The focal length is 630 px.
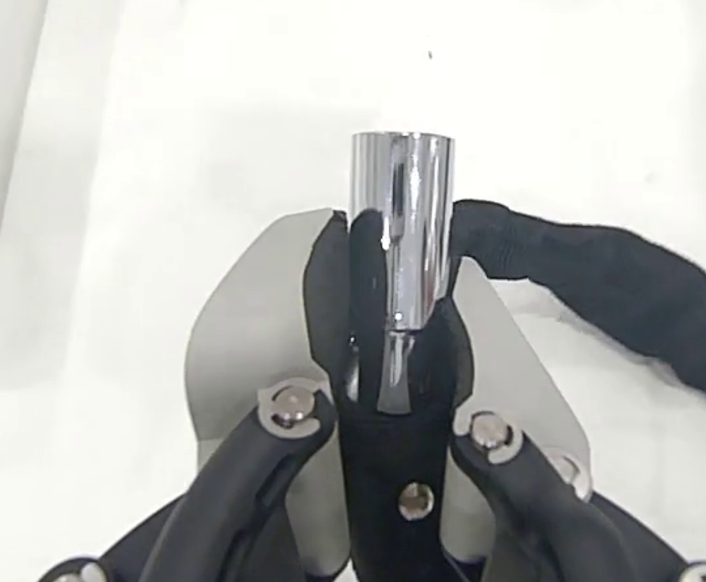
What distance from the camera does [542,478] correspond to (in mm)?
80

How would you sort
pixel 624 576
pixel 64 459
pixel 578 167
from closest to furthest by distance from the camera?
pixel 624 576
pixel 64 459
pixel 578 167

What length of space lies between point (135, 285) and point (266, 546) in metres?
0.164

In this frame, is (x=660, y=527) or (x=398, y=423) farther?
(x=660, y=527)

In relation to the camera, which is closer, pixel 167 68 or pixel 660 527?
pixel 660 527

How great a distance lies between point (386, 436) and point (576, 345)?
0.124 meters

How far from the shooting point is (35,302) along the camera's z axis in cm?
22.8

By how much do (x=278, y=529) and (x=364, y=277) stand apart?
0.148 ft

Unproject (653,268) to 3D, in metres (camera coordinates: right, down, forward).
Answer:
(0.094, -0.007, 0.190)

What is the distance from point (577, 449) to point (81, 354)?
18.2cm

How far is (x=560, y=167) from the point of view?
0.230 meters

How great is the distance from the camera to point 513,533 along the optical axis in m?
0.078

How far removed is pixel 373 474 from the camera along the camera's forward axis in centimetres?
10.6

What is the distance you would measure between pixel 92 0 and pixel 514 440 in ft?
0.907

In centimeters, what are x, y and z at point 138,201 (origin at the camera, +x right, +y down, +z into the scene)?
(-8.0, -3.4, 23.8)

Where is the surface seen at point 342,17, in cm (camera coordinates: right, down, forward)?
(-0.5, -11.6, 26.1)

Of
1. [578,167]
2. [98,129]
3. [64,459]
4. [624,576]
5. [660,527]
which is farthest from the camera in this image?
[98,129]

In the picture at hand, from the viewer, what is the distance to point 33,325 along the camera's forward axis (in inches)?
8.84

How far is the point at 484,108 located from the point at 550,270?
0.079m

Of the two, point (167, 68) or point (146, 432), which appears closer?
point (146, 432)

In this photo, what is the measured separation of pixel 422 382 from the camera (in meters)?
0.106

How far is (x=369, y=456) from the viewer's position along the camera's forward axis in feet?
0.346

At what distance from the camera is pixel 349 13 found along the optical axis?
262 millimetres
